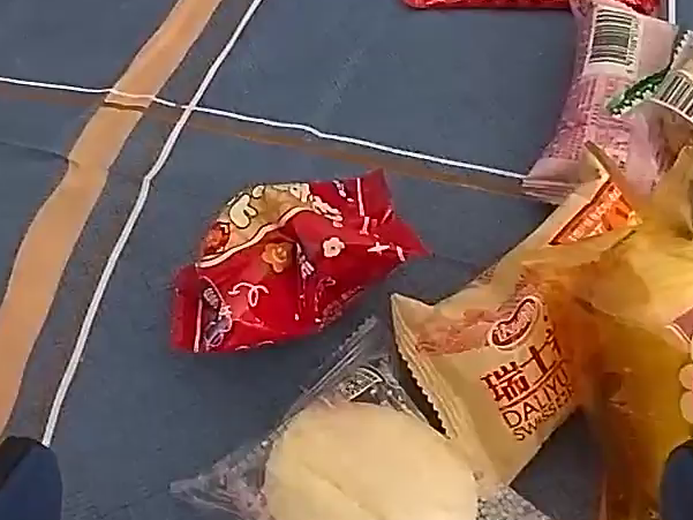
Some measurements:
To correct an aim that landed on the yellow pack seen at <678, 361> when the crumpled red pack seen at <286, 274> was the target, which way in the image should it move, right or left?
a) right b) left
b

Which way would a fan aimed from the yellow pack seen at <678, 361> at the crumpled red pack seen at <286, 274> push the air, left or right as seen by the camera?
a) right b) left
b

